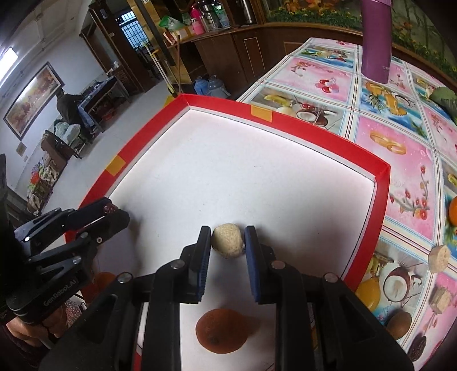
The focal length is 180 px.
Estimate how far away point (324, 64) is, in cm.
24.8
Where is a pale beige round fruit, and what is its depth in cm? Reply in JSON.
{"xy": [228, 240], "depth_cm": 11.4}
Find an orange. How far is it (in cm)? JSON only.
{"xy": [221, 331], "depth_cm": 7.5}
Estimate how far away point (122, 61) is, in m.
2.266
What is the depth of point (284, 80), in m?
0.234
